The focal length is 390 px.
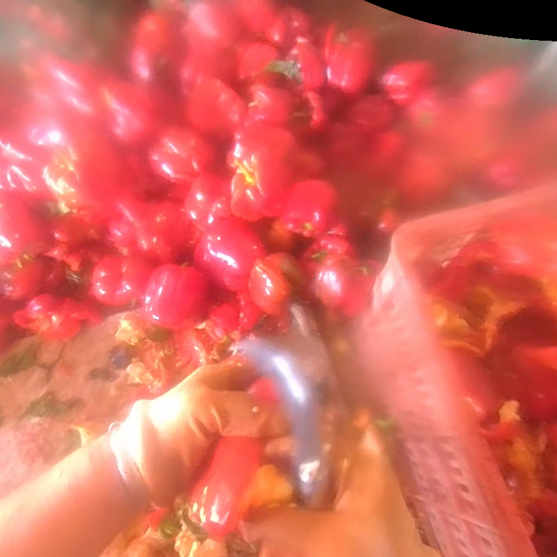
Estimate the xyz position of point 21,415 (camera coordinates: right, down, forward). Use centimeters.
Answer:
(-41.2, 22.0, 62.1)

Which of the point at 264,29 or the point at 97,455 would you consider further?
the point at 264,29

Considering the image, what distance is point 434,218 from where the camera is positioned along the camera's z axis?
0.432 meters

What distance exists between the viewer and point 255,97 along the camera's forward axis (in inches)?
27.26

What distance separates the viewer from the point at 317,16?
0.755 metres

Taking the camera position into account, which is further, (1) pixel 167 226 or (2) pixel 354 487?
(1) pixel 167 226

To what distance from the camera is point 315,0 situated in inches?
29.66

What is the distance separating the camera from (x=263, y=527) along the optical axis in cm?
22.7

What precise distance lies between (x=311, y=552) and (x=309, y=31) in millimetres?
836

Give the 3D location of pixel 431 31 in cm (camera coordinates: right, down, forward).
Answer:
(29.8, -48.2, 75.6)

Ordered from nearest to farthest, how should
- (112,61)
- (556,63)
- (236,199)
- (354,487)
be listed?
(354,487) → (236,199) → (556,63) → (112,61)

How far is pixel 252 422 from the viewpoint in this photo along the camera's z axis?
0.258m

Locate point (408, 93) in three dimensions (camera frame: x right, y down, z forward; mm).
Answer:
(259, -370, 773)

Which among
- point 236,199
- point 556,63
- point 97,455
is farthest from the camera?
point 556,63

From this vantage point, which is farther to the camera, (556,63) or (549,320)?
(556,63)

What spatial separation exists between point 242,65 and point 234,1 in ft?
0.425

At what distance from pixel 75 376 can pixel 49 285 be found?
0.160 meters

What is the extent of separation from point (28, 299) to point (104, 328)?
0.434 feet

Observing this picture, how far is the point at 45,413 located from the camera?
0.618 m

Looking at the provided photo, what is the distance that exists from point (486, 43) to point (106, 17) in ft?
2.546

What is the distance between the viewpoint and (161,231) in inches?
26.82

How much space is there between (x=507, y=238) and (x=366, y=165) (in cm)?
33.6

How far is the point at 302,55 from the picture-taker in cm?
73.6
